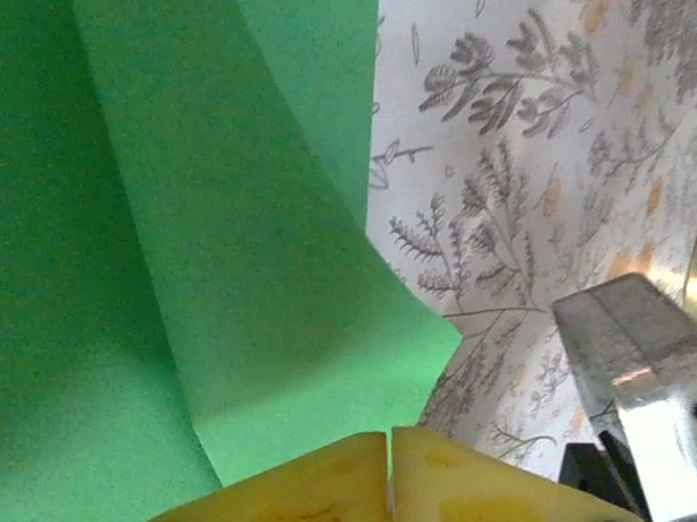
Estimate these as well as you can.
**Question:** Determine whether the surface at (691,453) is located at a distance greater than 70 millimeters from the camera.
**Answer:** yes

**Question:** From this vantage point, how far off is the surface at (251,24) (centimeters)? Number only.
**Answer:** 10.2

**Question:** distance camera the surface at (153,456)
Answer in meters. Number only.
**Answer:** 0.111

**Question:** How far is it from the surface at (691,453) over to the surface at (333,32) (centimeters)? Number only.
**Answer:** 10.8

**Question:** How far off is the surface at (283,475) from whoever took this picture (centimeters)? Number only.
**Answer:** 7.8

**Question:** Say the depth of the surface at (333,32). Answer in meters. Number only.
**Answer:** 0.116

